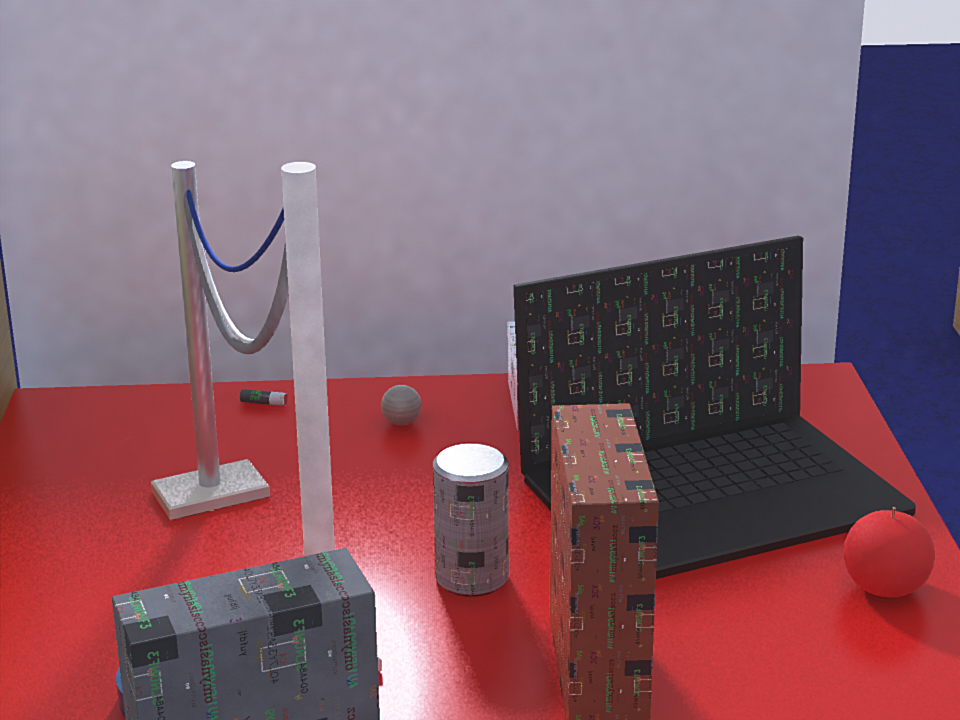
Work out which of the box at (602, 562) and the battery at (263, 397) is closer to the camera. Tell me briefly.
That would be the box.
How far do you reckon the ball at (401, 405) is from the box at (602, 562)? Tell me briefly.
approx 0.56 meters
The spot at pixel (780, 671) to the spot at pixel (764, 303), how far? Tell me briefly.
My estimate is 0.46 meters.
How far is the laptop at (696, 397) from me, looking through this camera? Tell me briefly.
The depth is 1.78 meters.
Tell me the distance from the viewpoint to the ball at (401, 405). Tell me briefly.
Its depth is about 1.82 meters.
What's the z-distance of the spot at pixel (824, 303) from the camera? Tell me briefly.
Roughly 2.07 meters.
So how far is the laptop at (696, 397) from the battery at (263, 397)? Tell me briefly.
The distance is about 0.47 meters.
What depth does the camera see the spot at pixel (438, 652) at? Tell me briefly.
About 1.47 meters from the camera.
